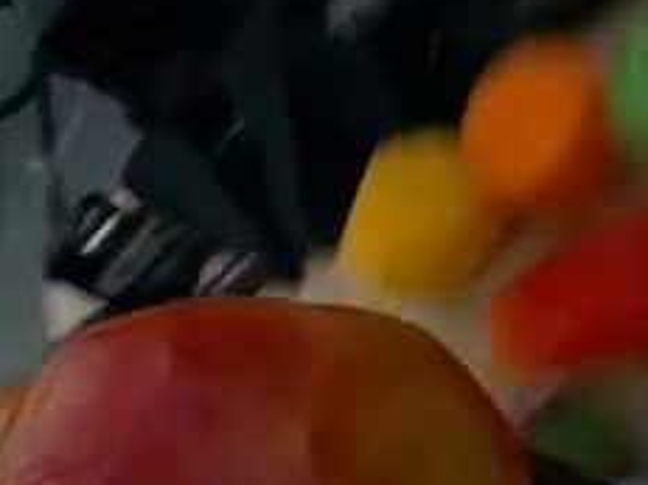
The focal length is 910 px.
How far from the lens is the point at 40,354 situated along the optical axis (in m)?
2.410

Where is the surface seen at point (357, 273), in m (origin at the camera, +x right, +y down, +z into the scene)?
(0.015, 0.017, 0.495)

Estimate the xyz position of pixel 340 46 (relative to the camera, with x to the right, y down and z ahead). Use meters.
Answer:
(0.003, -0.060, 0.292)

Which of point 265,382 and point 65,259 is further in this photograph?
point 65,259

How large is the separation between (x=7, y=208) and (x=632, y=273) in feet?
8.683

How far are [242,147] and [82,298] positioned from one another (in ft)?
0.293

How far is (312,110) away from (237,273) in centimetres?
7.2

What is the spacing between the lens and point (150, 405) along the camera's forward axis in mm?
74

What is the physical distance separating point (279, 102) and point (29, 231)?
2533mm

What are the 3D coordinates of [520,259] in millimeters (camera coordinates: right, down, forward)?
(98, 10, 500)

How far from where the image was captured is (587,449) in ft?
1.407

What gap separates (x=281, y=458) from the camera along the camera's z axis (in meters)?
0.072

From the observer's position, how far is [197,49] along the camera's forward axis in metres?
0.307

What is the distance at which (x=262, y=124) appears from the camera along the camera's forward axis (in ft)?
0.892

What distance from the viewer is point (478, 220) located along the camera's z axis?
1.583ft

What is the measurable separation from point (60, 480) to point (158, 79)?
0.252 m

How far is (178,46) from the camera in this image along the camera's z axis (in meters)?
0.308

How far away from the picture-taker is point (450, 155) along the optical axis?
489 mm

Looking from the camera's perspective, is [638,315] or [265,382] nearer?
[265,382]

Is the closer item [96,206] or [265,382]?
[265,382]
